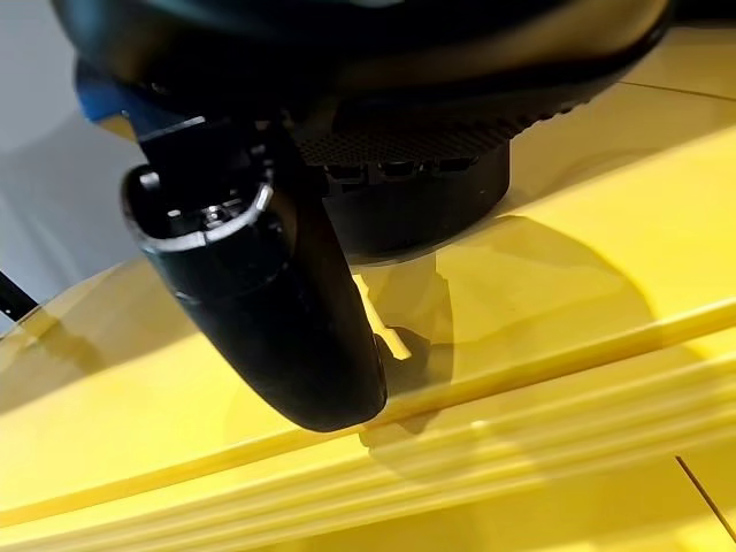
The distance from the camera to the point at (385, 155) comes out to 70 millimeters.
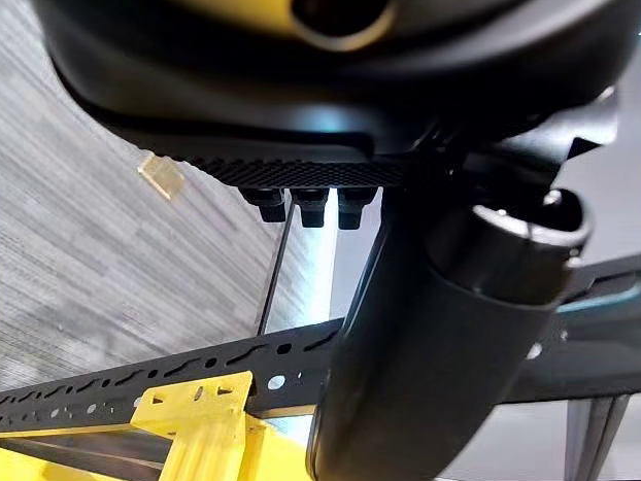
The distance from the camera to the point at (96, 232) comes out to 833 millimeters.
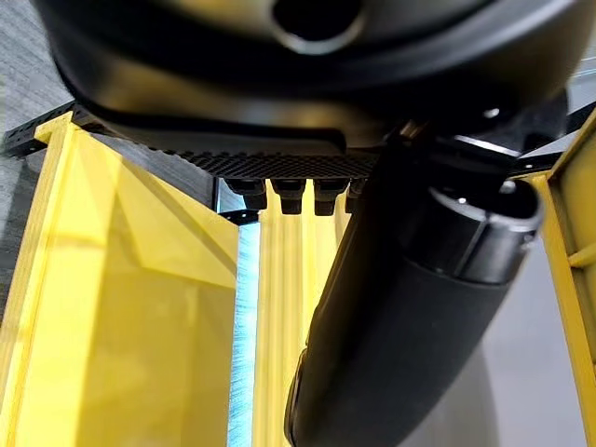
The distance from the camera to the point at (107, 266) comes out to 460 millimeters.
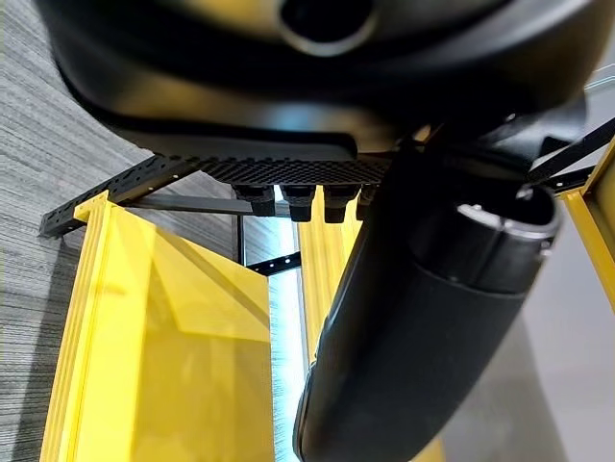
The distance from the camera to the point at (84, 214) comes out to 499 millimeters.
